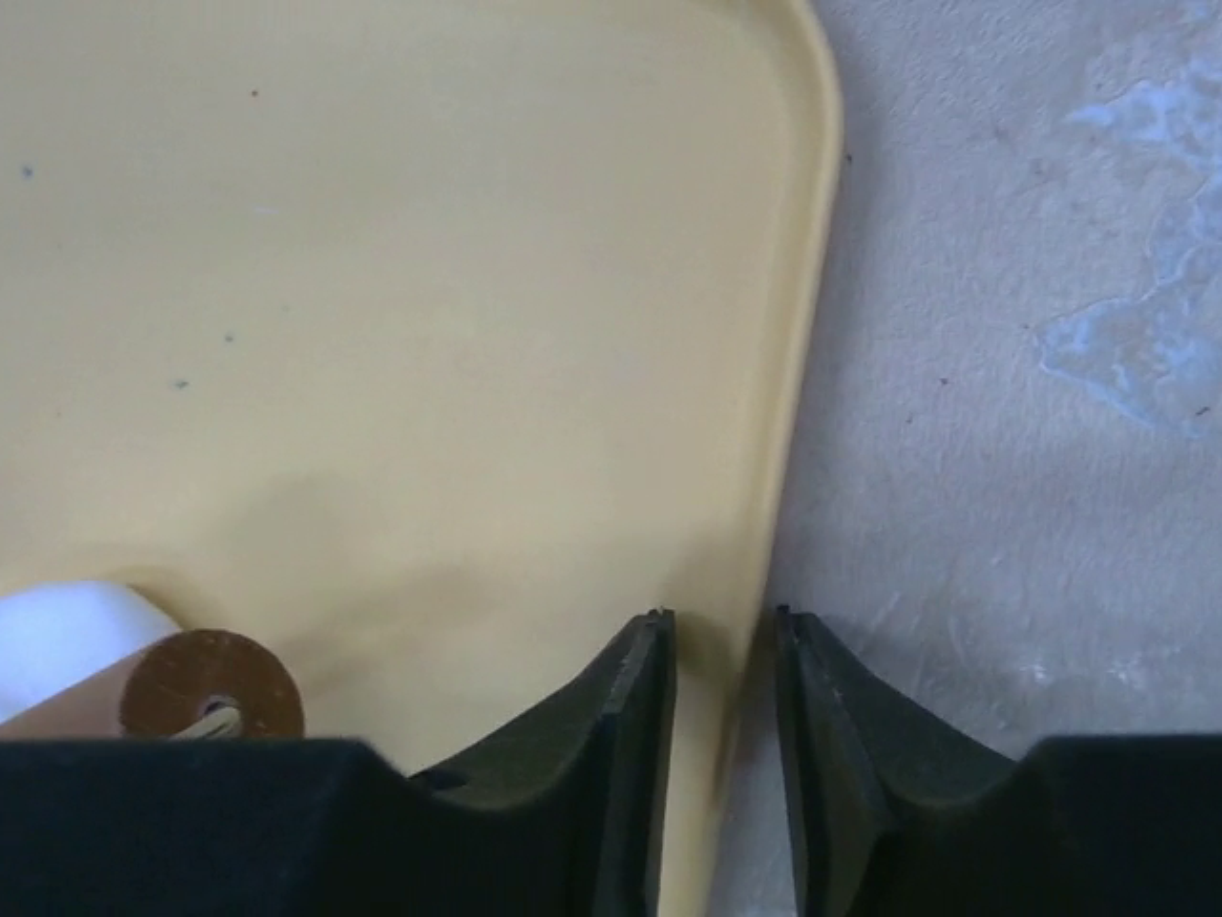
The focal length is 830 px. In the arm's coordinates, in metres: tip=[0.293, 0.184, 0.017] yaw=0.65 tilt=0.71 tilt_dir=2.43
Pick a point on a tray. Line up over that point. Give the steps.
Tray: at (365, 258)
Spot straight below the gripper: (730, 610)
Offset right in the picture ≈ -0.069 m
Offset up in the picture ≈ 0.063 m
Picture right, in the arm's axes = (cos(yaw), sin(yaw)) = (cos(0.65), sin(0.65)) = (0.796, 0.605)
Picture up, in the arm's axes = (-sin(yaw), cos(yaw)) = (-0.605, 0.796)
Move = offset right × picture right + offset up × picture up = -0.069 × (0.796, 0.605) + 0.063 × (-0.605, 0.796) = (-0.093, 0.008) m
Goal = tip + move = (0.293, 0.184) + (-0.093, 0.008) = (0.200, 0.192) m
Distance to move = √((-0.093)² + 0.008²) = 0.093 m
Already lined up (within 0.02 m)? 0.093 ≥ 0.02, so no
